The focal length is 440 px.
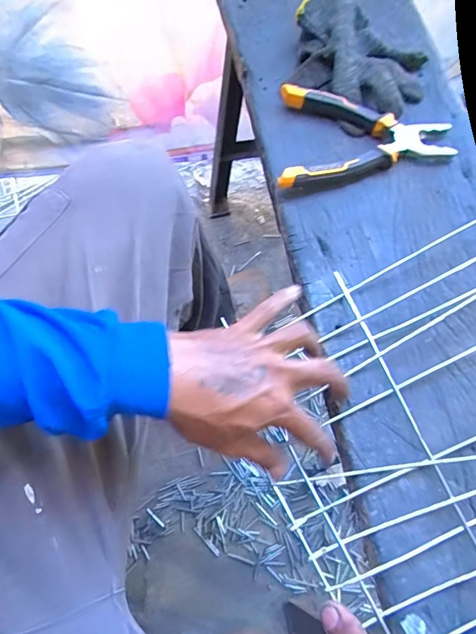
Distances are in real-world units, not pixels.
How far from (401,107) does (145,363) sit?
1.400 ft

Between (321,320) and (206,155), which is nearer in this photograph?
(321,320)

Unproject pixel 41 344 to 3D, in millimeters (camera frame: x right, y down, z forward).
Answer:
(-110, 15, 249)

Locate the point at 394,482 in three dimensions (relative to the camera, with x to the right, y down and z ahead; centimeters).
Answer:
(12.8, 13.5, 36.2)

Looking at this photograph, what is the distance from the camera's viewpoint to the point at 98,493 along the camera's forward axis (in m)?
0.339

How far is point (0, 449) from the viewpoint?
0.322 m

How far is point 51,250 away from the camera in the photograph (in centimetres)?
33.5

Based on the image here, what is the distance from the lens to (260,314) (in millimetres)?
341

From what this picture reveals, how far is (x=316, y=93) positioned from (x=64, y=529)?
1.565 feet

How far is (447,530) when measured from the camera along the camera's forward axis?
0.344m

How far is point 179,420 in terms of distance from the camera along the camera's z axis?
0.914ft

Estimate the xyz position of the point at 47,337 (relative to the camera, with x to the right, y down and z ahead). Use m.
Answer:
(-0.109, 0.012, 0.254)

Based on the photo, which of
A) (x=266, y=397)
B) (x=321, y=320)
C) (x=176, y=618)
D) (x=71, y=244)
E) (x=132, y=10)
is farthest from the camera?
(x=132, y=10)

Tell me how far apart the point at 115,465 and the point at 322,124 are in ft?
1.339

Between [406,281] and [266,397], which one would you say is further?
[406,281]

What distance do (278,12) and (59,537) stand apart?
2.101ft

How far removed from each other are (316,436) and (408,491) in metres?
0.097

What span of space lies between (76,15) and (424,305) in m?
0.757

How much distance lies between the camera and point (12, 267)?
332 millimetres

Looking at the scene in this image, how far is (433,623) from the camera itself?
0.326m

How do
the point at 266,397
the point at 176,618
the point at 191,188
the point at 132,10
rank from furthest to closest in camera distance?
the point at 191,188 > the point at 132,10 > the point at 176,618 > the point at 266,397

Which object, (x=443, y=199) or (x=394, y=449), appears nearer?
(x=394, y=449)

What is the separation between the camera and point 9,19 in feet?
2.245
